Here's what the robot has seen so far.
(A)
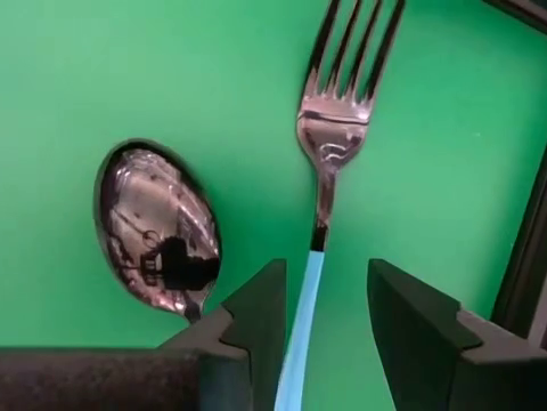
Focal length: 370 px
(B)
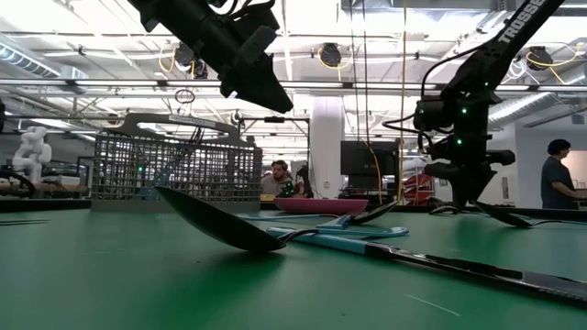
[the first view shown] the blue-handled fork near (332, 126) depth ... 125 mm
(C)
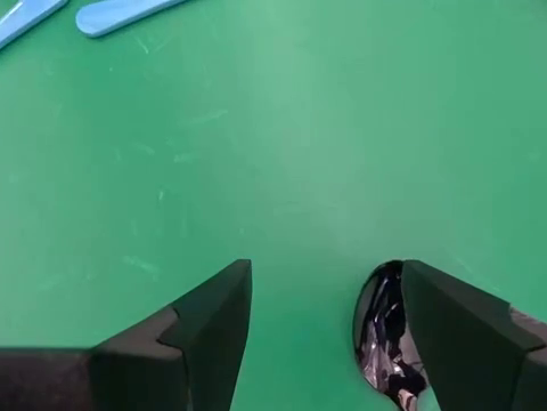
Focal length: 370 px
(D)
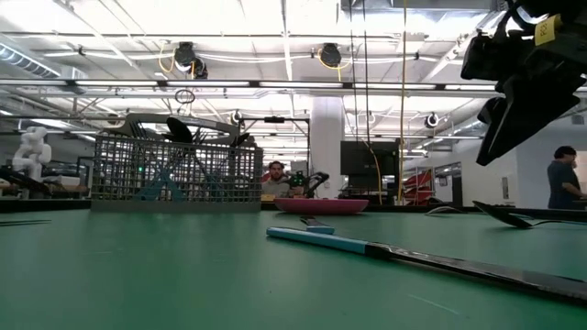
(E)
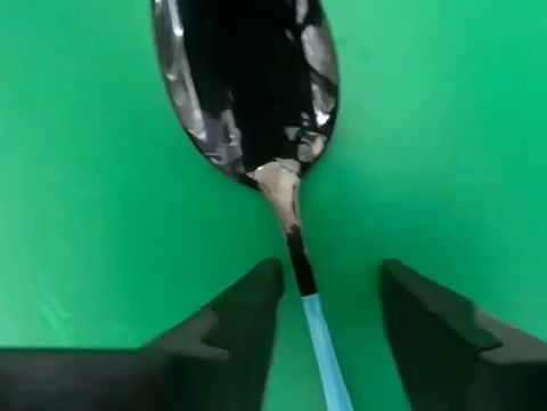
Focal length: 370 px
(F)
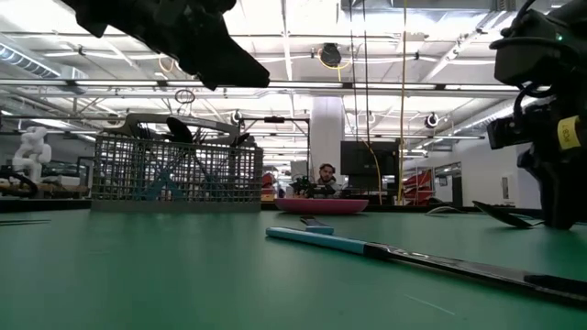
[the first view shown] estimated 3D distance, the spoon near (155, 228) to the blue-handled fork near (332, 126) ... 66 mm
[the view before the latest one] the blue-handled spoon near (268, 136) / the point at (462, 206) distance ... 55 mm
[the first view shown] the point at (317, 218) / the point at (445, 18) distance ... 88 mm
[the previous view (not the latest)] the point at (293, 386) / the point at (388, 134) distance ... 75 mm
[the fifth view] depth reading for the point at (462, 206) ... 97 mm
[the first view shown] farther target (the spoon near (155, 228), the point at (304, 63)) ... the point at (304, 63)
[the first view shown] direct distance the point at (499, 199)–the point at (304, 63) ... 92 mm
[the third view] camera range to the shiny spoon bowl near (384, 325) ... 153 mm
